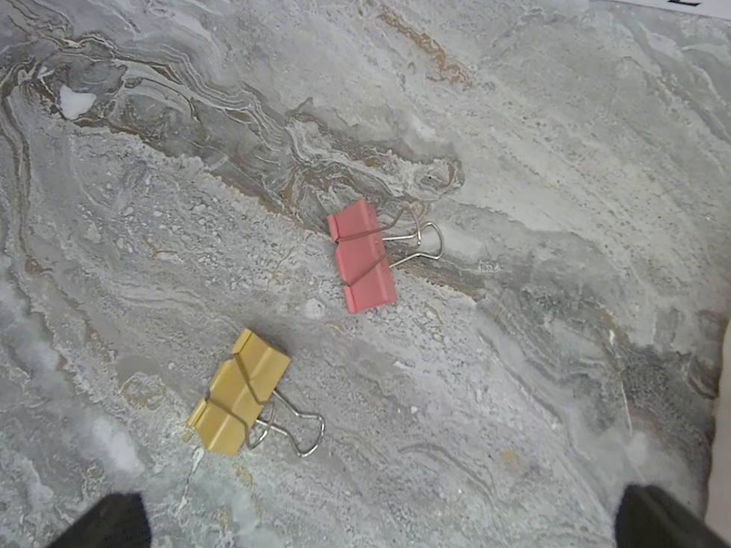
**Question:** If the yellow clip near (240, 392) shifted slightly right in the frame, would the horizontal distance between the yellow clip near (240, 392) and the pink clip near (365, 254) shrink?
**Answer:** Yes.

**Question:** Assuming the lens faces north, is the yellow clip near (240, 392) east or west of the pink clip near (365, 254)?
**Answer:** West.

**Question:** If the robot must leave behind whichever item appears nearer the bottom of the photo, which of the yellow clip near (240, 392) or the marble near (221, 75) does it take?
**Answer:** The marble.

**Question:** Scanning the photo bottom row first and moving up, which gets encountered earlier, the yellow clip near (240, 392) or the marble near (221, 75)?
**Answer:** The yellow clip.

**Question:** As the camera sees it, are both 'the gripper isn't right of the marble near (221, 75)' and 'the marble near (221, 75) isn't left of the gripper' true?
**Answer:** No.

